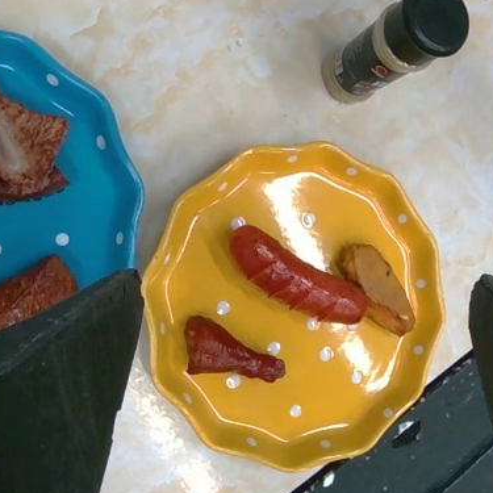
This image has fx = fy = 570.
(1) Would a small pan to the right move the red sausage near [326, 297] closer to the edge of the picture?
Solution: no
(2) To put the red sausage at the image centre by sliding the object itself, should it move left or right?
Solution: left
